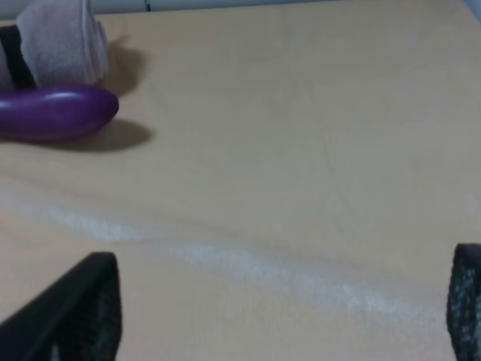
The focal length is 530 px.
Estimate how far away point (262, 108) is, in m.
0.559
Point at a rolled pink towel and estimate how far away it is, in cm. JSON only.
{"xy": [62, 37], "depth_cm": 51.9}
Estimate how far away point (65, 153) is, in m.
0.518
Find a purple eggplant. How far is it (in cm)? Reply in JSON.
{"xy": [49, 111], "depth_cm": 48.1}
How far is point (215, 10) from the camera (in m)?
0.690
